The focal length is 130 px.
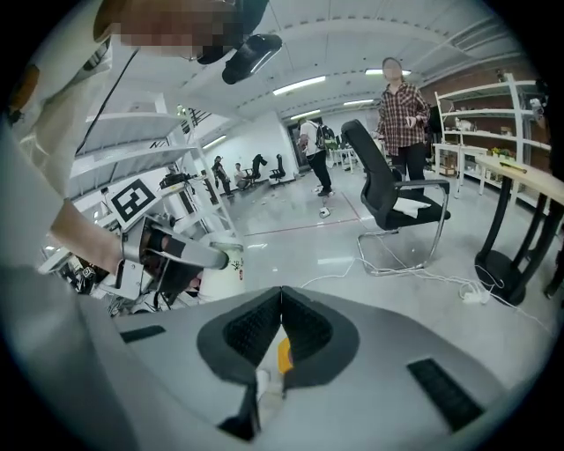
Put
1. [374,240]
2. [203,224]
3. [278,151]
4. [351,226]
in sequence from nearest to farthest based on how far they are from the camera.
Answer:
[374,240]
[351,226]
[203,224]
[278,151]

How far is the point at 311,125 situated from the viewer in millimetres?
2054

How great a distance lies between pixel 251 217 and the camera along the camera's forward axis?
109.07 inches

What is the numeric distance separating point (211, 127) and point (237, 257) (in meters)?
5.44

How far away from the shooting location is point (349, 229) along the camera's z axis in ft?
4.60

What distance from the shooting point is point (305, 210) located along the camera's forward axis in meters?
2.22

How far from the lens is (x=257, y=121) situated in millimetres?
4139

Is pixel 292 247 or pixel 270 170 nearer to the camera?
pixel 292 247

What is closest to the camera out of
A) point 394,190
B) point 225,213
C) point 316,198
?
point 394,190

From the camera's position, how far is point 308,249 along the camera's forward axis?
1.32 meters

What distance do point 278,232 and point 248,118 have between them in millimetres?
4622

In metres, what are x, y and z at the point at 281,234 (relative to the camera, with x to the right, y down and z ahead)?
(-0.009, 0.131, 1.757)

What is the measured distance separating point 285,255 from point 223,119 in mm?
4832

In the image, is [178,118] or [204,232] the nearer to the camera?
[178,118]

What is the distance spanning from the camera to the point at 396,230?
110.0cm

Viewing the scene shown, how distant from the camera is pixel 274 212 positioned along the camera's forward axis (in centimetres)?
259.5

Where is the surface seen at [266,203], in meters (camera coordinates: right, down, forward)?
(-0.402, -0.539, 3.372)

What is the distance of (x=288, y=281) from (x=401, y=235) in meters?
1.15

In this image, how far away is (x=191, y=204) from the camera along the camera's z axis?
6.304ft

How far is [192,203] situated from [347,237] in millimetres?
2267

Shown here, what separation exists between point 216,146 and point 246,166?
5.196ft

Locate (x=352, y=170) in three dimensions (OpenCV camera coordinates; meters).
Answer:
(2.228, -1.742, 3.800)
